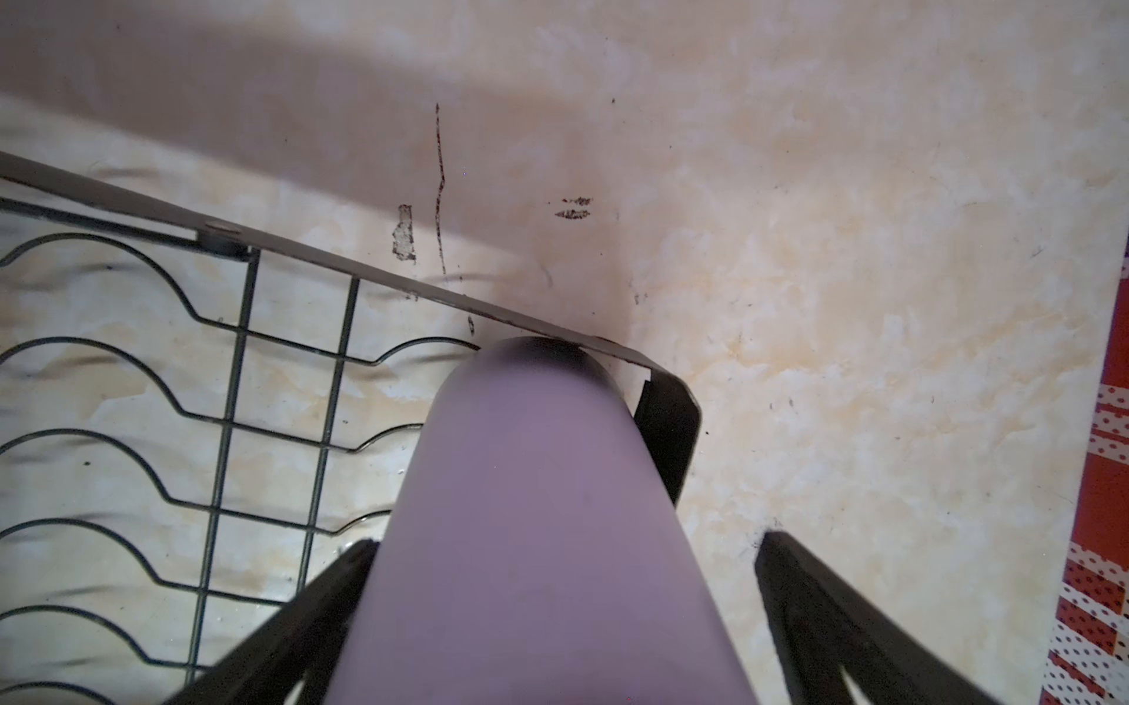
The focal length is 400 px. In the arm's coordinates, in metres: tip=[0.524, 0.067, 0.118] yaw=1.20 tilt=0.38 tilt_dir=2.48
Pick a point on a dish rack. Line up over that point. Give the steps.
Dish rack: pixel (100, 231)
Spot straight below the gripper: (547, 437)
Offset right in the picture: about -0.171 m
Offset up in the picture: about 0.085 m
Picture right, in the arm's axes = (cos(yaw), sin(yaw)) = (cos(1.20), sin(1.20)) = (0.362, 0.932)
Picture up, in the arm's axes = (-sin(yaw), cos(yaw)) = (-0.932, 0.362)
Move = offset right * picture right + offset up * picture up = -0.171 * (0.362, 0.932) + 0.085 * (-0.932, 0.362) = (-0.141, -0.129) m
Target = tip + move = (0.524, 0.067) + (-0.141, -0.129) = (0.383, -0.062) m
Distance to move = sqrt((-0.141)^2 + (-0.129)^2) = 0.191 m
Lined up to begin with (within 0.02 m)? 0.191 >= 0.02, so no
